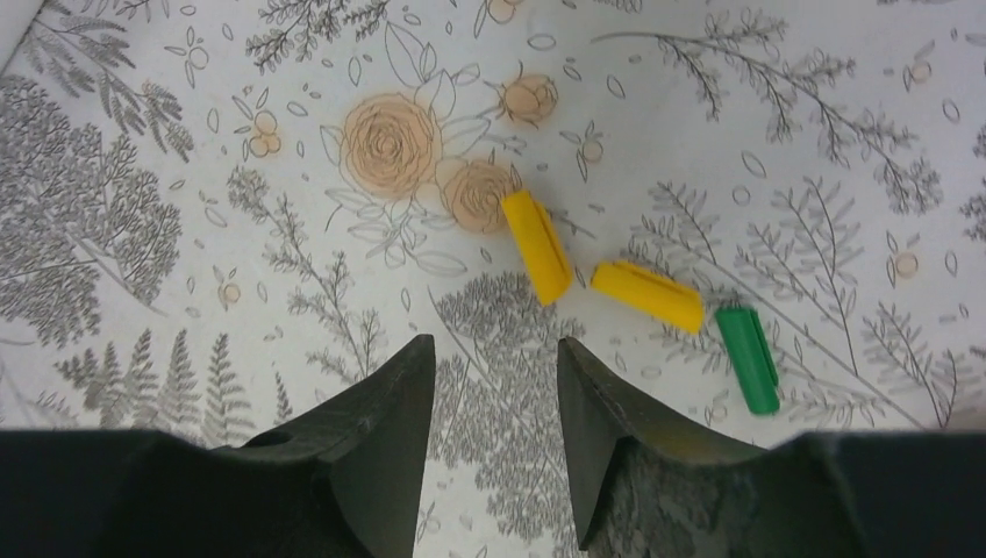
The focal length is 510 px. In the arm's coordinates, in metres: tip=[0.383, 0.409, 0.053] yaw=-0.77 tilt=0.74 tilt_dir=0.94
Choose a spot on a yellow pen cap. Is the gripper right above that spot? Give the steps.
Yellow pen cap: at (528, 221)
Where the gripper would land: (512, 310)
Gap right in the image ≈ 0.007 m
Gap up in the image ≈ 0.035 m
Image right, in the arm's axes = (cos(yaw), sin(yaw)) = (cos(-0.77), sin(-0.77)) = (0.718, -0.696)
Image up, in the arm's axes = (-sin(yaw), cos(yaw)) = (0.696, 0.718)
Move = gap right × image right + gap up × image up = 0.007 × (0.718, -0.696) + 0.035 × (0.696, 0.718) = (0.029, 0.020) m
Goal = tip + move = (0.383, 0.409) + (0.029, 0.020) = (0.412, 0.429) m
Length of the move = √(0.029² + 0.020²) = 0.035 m
Lined up (within 0.02 m)? 0.035 ≥ 0.02, so no
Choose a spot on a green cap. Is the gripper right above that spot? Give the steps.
Green cap: at (737, 320)
Where the gripper would land: (512, 310)
Gap right in the image ≈ 0.082 m
Gap up in the image ≈ 0.000 m
Image right, in the arm's axes = (cos(yaw), sin(yaw)) = (cos(-0.77), sin(-0.77)) = (0.718, -0.696)
Image up, in the arm's axes = (-sin(yaw), cos(yaw)) = (0.696, 0.718)
Move = gap right × image right + gap up × image up = 0.082 × (0.718, -0.696) + 0.000 × (0.696, 0.718) = (0.059, -0.057) m
Goal = tip + move = (0.383, 0.409) + (0.059, -0.057) = (0.442, 0.352) m
Length of the move = √(0.059² + (-0.057)²) = 0.082 m
Lined up (within 0.02 m)? 0.082 ≥ 0.02, so no
